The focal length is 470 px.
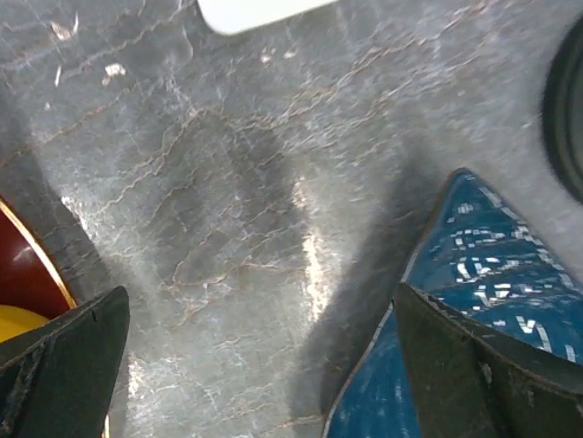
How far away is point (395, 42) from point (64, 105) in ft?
0.481

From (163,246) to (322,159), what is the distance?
0.083m

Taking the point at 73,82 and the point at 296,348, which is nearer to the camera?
the point at 73,82

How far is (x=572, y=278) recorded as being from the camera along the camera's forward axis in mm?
218

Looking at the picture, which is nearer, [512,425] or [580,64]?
[512,425]

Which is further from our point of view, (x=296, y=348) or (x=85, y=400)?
(x=296, y=348)

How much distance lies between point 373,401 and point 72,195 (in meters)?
0.159

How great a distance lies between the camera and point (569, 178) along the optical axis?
9.07 inches

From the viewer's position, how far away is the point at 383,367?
0.202 metres

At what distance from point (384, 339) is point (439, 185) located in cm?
7.9

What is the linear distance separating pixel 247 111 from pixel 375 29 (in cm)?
6.7

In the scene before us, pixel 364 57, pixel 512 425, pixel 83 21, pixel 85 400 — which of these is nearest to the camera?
pixel 512 425

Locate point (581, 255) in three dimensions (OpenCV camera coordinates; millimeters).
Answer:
(151, 19, 248)

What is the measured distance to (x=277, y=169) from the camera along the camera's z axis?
0.212 meters

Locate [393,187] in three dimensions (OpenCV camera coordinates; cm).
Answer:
(4.8, -1.5, 22.4)

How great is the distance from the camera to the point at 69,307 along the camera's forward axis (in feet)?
0.584

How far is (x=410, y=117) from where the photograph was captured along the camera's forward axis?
0.721 ft

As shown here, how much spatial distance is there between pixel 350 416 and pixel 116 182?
0.478 feet

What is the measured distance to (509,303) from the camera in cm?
20.6

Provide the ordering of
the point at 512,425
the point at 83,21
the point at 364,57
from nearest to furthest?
1. the point at 512,425
2. the point at 83,21
3. the point at 364,57

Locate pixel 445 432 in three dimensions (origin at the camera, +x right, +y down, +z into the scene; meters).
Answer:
(0.036, 0.051, 0.109)

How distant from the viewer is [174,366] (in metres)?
0.218

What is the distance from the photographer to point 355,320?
231 mm
